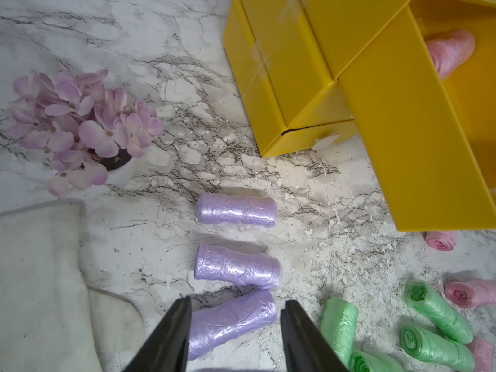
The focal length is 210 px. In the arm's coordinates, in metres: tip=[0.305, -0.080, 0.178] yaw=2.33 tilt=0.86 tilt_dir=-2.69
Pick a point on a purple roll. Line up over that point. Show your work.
Purple roll: pixel (233, 321)
Spot straight below the gripper: (188, 283)
Offset right in the image ≈ 0.045 m
Offset up in the image ≈ -0.035 m
Image right, in the arm's axes = (cos(yaw), sin(yaw)) = (cos(2.33), sin(2.33)) = (-0.688, 0.725)
Image up, in the arm's axes = (-sin(yaw), cos(yaw)) = (-0.725, -0.688)
Move = offset right × image right + offset up × image up = 0.045 × (-0.688, 0.725) + (-0.035) × (-0.725, -0.688) = (-0.006, 0.057) m
Target = tip + move = (0.305, -0.080) + (-0.006, 0.057) = (0.299, -0.023) m
Length of the move = √((-0.006)² + 0.057²) = 0.057 m
Lined up already (within 0.02 m)? 0.057 ≥ 0.02, so no
